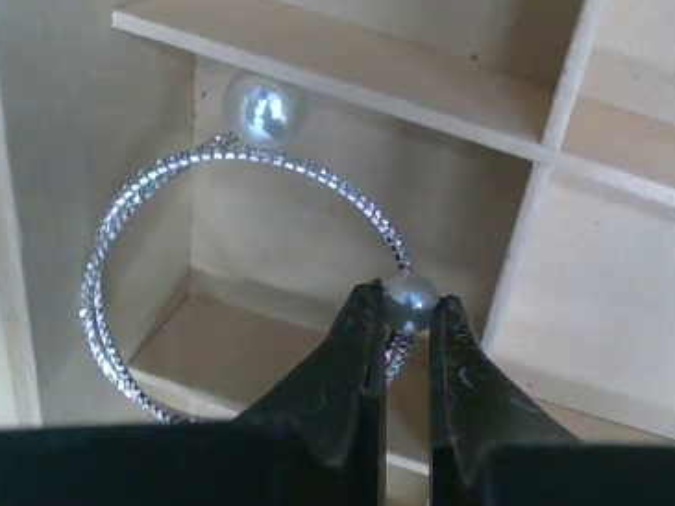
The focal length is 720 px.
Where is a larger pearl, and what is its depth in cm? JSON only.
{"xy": [267, 109], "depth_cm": 13.6}
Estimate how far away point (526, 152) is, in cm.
11.9
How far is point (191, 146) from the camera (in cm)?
17.2
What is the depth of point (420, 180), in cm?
16.2
